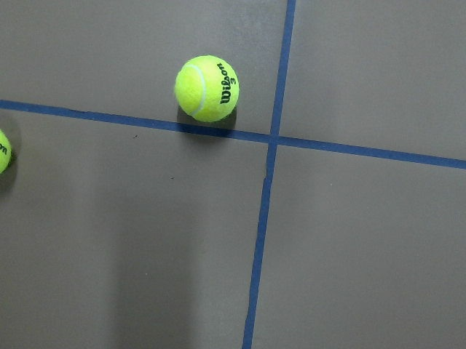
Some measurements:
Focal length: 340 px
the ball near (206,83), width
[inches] 2.5
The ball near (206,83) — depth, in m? 0.327
